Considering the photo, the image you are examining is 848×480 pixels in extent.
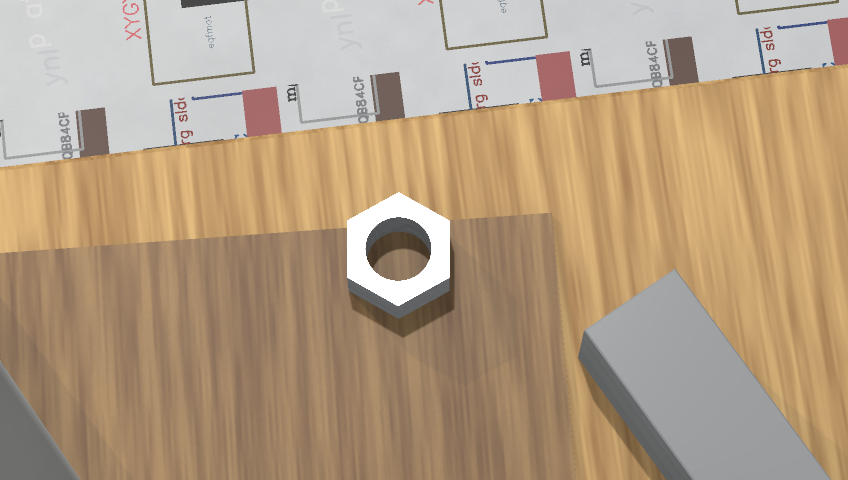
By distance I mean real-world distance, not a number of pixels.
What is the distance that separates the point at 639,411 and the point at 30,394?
0.192m

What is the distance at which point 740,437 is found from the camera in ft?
2.710

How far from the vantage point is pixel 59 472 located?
428 mm

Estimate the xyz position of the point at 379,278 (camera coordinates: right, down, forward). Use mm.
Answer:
(-14, 12, 858)

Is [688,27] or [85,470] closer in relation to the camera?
[85,470]

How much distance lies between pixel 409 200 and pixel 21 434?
47.9 cm

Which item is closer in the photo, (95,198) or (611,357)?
(611,357)

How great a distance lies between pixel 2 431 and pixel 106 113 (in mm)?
1192

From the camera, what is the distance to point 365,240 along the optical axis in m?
0.861

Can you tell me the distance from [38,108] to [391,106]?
0.658 ft

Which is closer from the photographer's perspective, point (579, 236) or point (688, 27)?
point (579, 236)

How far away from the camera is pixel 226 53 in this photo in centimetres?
157.0

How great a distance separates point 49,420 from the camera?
2.834ft

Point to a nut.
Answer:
[391,221]

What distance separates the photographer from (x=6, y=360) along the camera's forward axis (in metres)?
0.869

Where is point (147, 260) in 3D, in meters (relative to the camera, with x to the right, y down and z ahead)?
(-0.088, 0.007, 0.878)

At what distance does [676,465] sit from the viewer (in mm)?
832

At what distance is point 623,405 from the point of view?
0.850 meters
